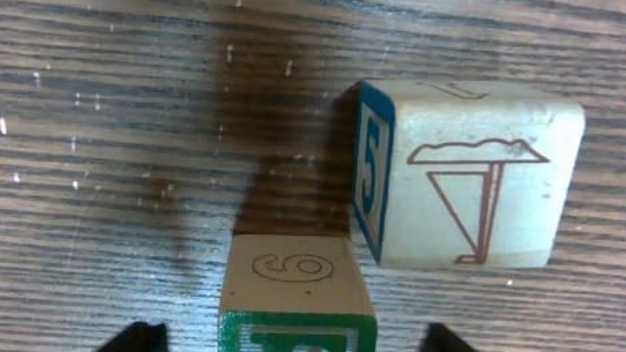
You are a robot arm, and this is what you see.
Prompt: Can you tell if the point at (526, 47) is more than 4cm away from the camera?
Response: yes

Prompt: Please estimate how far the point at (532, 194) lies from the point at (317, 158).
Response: 4.5cm

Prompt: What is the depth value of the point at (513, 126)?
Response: 7.1cm

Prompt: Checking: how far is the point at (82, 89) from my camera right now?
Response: 9.2cm

